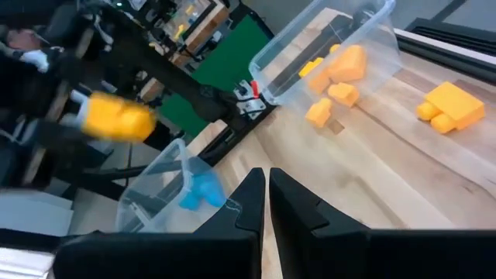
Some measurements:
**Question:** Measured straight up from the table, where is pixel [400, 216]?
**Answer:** Approximately 0.0 in.

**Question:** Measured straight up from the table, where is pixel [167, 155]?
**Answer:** Approximately 5.4 in.

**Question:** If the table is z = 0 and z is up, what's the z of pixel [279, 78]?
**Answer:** Approximately 2.5 in.

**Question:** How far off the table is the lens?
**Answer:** Approximately 16.3 in.

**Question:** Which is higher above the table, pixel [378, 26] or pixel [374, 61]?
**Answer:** Pixel [378, 26].

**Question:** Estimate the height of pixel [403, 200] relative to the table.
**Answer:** Approximately 0.0 in.

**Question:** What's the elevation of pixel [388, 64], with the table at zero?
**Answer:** Approximately 1.3 in.

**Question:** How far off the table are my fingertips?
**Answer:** Approximately 13.1 in.

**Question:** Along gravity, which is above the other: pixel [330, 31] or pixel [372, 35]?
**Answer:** Pixel [372, 35].

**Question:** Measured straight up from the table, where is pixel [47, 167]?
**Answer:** Approximately 14.9 in.

